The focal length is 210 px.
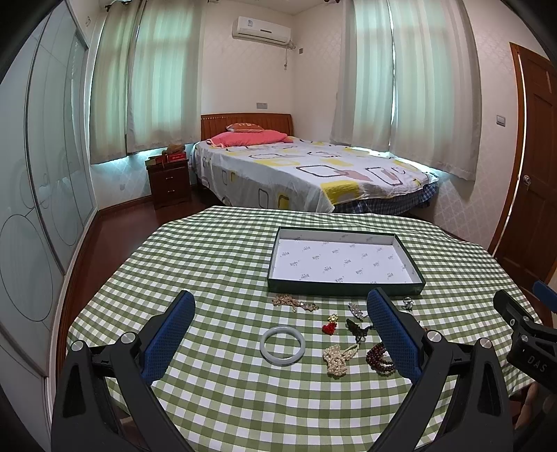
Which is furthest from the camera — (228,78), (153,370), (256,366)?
(228,78)

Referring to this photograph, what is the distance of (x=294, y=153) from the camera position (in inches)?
61.13

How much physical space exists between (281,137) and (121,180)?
6.507 ft

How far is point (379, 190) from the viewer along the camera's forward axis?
100.8 cm

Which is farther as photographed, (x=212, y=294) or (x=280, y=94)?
(x=280, y=94)

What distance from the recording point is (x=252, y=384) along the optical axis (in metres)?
0.237

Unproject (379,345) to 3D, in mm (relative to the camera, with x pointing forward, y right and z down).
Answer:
(282, 157, 181)

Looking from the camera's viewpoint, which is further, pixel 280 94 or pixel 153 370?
pixel 280 94

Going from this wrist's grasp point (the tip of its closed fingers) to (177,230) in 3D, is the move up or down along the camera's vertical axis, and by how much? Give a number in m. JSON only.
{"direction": "up", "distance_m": 0.042}

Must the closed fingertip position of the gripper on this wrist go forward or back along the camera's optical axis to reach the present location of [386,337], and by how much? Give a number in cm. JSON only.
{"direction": "back", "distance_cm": 4.6}

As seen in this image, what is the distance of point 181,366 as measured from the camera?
0.246m

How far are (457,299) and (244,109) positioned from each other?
9.701 ft

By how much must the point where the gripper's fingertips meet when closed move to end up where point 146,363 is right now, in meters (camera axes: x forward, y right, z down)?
(-0.072, -0.052, 0.015)

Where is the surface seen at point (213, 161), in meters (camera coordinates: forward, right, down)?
(1.716, -0.593, -0.617)

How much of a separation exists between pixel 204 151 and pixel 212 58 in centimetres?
137.9

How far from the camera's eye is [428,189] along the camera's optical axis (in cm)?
141.2

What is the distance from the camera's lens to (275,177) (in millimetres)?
1011

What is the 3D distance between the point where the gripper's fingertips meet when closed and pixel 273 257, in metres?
0.338

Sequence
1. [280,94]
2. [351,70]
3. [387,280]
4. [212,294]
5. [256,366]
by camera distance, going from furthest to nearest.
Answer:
[280,94]
[351,70]
[387,280]
[212,294]
[256,366]

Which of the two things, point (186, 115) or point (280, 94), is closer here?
point (186, 115)

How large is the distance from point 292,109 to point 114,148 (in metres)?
2.474

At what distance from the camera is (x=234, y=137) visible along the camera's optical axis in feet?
6.951

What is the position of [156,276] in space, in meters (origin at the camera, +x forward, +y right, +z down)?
(0.419, -0.286, 0.100)

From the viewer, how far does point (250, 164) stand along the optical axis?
47.49 inches

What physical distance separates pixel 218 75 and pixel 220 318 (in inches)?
112.01

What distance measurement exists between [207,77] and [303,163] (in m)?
2.051

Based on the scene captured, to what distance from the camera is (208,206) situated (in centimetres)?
206.8
